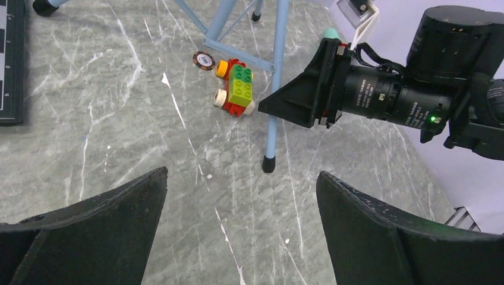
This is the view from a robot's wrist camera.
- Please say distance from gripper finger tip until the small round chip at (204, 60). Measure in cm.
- 34.0 cm
